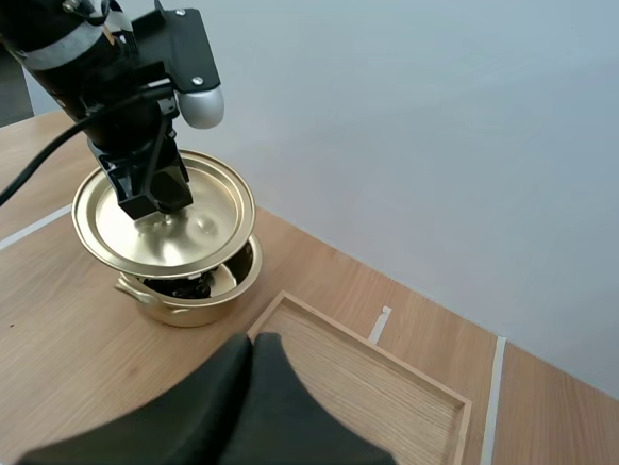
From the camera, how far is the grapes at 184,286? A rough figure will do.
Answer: Around 43 cm
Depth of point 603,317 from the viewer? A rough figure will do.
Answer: Around 51 cm
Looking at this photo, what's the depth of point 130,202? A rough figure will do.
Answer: Around 26 cm
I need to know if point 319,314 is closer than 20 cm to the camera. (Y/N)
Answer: N
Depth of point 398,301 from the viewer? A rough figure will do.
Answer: Around 60 cm
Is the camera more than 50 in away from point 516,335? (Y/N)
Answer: N
